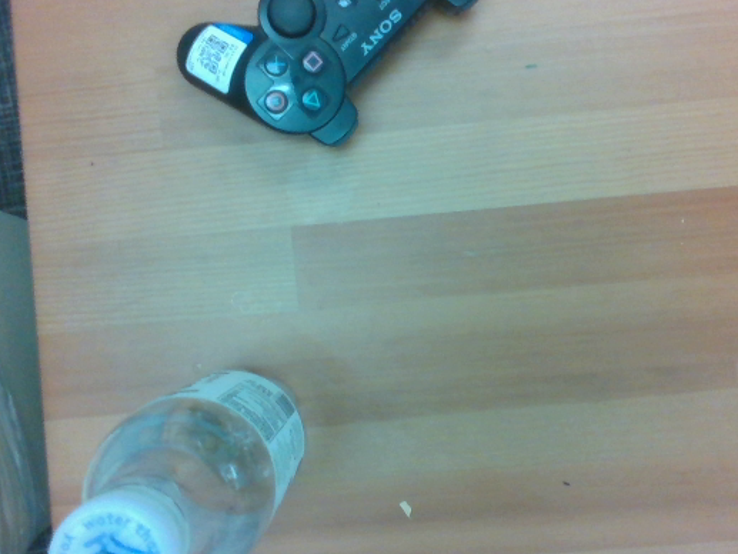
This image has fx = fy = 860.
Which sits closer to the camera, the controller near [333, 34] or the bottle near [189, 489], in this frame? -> The bottle
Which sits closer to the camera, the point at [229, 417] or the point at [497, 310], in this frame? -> The point at [229, 417]
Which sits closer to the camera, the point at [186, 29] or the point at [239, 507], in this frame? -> The point at [239, 507]
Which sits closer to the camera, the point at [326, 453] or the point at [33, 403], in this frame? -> The point at [326, 453]
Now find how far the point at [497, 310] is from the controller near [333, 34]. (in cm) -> 15.5 centimetres
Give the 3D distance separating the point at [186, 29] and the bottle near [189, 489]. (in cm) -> 25.5 centimetres
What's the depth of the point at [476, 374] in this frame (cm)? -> 43.0 centimetres
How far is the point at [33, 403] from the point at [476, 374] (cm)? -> 36.7 centimetres
